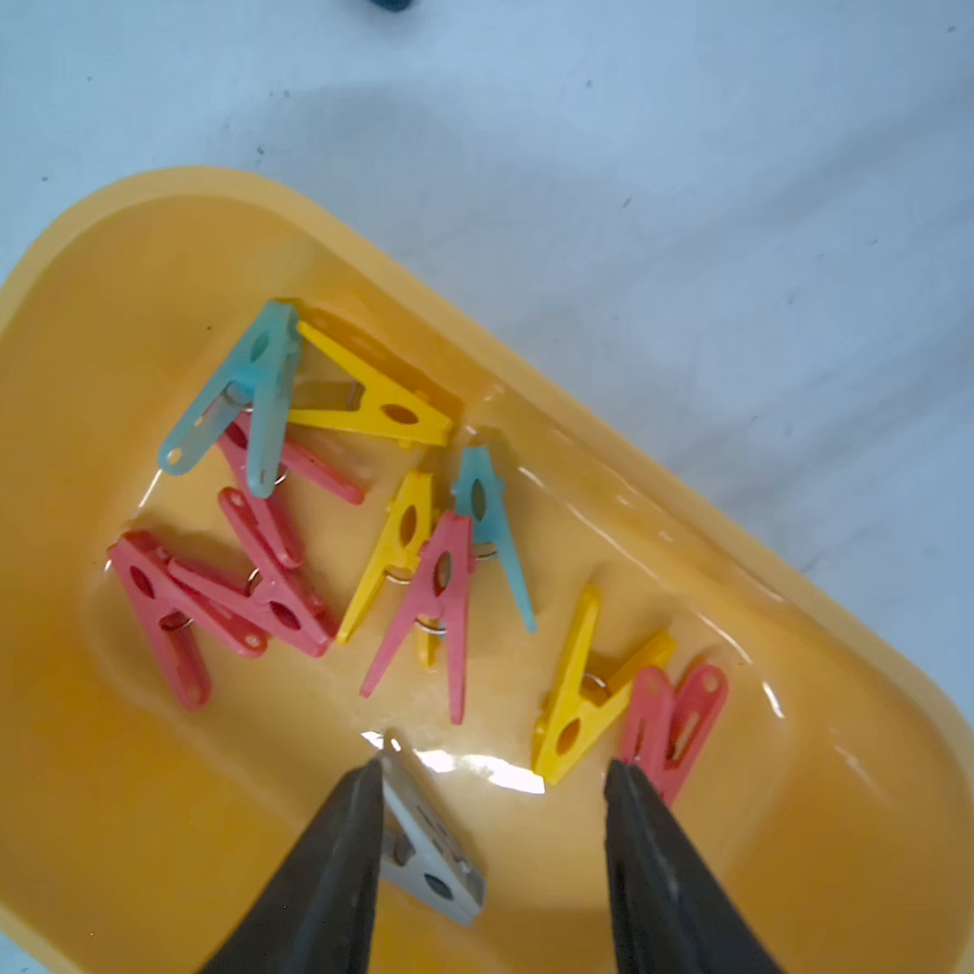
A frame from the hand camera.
does the gripper need to shift left to line up with the yellow peg near x=582, y=708
True or false?
Answer: False
Say whether the arm needs to shift left or right to align with the red clothespin near x=669, y=721.
Answer: Right
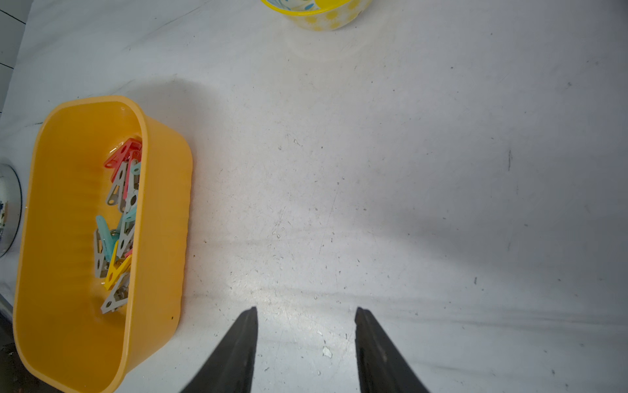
does the gripper need to shift left to line up with the red clothespin near x=131, y=145
True or false?
Answer: True
